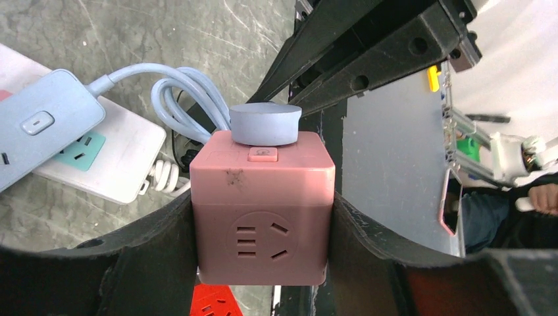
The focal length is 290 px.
narrower than 100 millimetres, the pink plastic socket cube near x=262, y=187? Yes or no? -> yes
What distance separates the power button near x=262, y=154 from the camera? (in mm) Tell me briefly. -> Estimated at 119 millimetres.
I want to know how far the pink plastic socket cube near x=262, y=187 is from the camera. (in mm) Answer in a sentence. -> The pink plastic socket cube near x=262, y=187 sits about 112 millimetres away.
